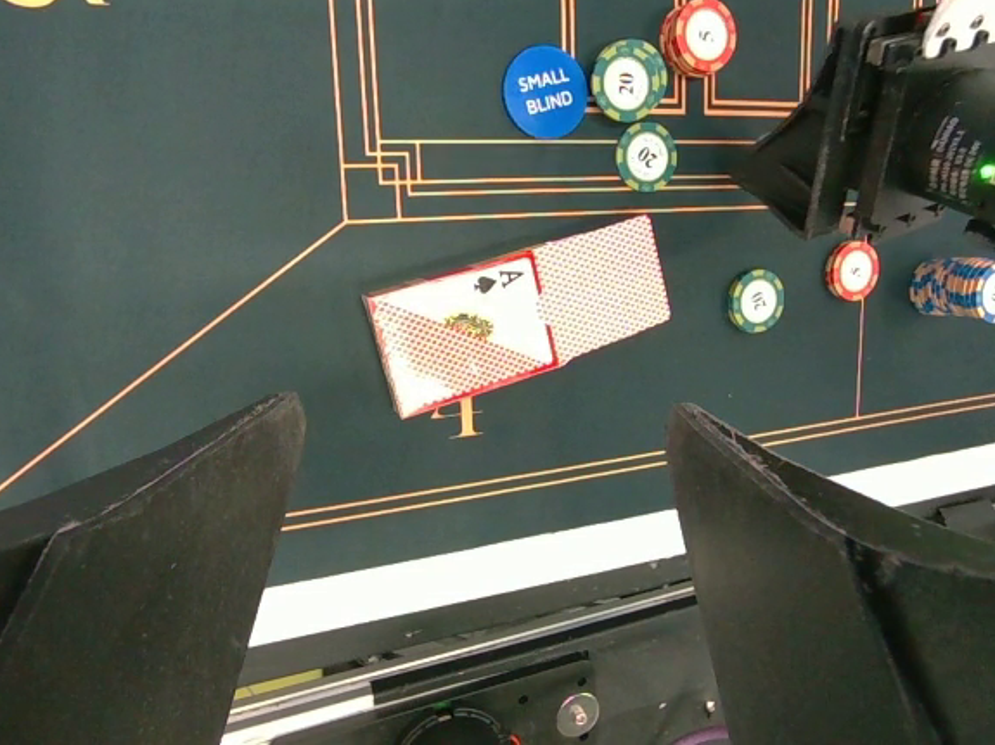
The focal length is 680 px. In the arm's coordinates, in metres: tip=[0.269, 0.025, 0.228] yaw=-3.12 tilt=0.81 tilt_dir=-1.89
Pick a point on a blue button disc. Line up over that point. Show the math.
Blue button disc: at (547, 90)
Going straight down, the gripper lands at: (356, 317)
Gap right in the picture ≈ 0.103 m
Gap up in the picture ≈ 0.121 m
Picture right, in the arm's axes = (cos(yaw), sin(yaw)) = (cos(-3.12), sin(-3.12)) = (-1.000, -0.022)
Picture up, in the arm's axes = (-sin(yaw), cos(yaw)) = (0.022, -1.000)
Move = gap right × picture right + gap up × picture up = 0.103 × (-1.000, -0.022) + 0.121 × (0.022, -1.000) = (-0.100, -0.123) m
Goal = tip + move = (0.269, 0.025) + (-0.100, -0.123) = (0.169, -0.098) m
Length of the move = √((-0.100)² + (-0.123)²) = 0.159 m
Lined up to begin with (within 0.02 m)? 0.159 ≥ 0.02, so no
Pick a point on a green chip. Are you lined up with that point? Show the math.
Green chip: at (757, 299)
Going straight down, the gripper lands at: (356, 317)
Gap right in the picture ≈ 0.248 m
Gap up in the picture ≈ 0.006 m
Picture right, in the arm's axes = (cos(yaw), sin(yaw)) = (cos(-3.12), sin(-3.12)) = (-1.000, -0.022)
Picture up, in the arm's axes = (-sin(yaw), cos(yaw)) = (0.022, -1.000)
Move = gap right × picture right + gap up × picture up = 0.248 × (-1.000, -0.022) + 0.006 × (0.022, -1.000) = (-0.248, -0.011) m
Goal = tip + move = (0.269, 0.025) + (-0.248, -0.011) = (0.021, 0.014) m
Length of the move = √((-0.248)² + (-0.011)²) = 0.248 m
Lined up (within 0.02 m)? 0.248 ≥ 0.02, so no
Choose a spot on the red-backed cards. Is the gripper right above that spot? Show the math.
Red-backed cards: at (516, 313)
Going straight down, the gripper lands at: (356, 317)
Gap right in the picture ≈ 0.080 m
Gap up in the picture ≈ 0.002 m
Picture right, in the arm's axes = (cos(yaw), sin(yaw)) = (cos(-3.12), sin(-3.12)) = (-1.000, -0.022)
Picture up, in the arm's axes = (-sin(yaw), cos(yaw)) = (0.022, -1.000)
Move = gap right × picture right + gap up × picture up = 0.080 × (-1.000, -0.022) + 0.002 × (0.022, -1.000) = (-0.080, -0.004) m
Goal = tip + move = (0.269, 0.025) + (-0.080, -0.004) = (0.189, 0.021) m
Length of the move = √((-0.080)² + (-0.004)²) = 0.080 m
Lined up (within 0.02 m)? 0.080 ≥ 0.02, so no
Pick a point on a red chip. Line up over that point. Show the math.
Red chip: at (852, 270)
Going straight down, the gripper lands at: (356, 317)
Gap right in the picture ≈ 0.326 m
Gap up in the picture ≈ 0.024 m
Picture right, in the arm's axes = (cos(yaw), sin(yaw)) = (cos(-3.12), sin(-3.12)) = (-1.000, -0.022)
Picture up, in the arm's axes = (-sin(yaw), cos(yaw)) = (0.022, -1.000)
Move = gap right × picture right + gap up × picture up = 0.326 × (-1.000, -0.022) + 0.024 × (0.022, -1.000) = (-0.325, -0.031) m
Goal = tip + move = (0.269, 0.025) + (-0.325, -0.031) = (-0.056, -0.006) m
Length of the move = √((-0.325)² + (-0.031)²) = 0.326 m
Lined up to begin with (within 0.02 m)? 0.326 ≥ 0.02, so no
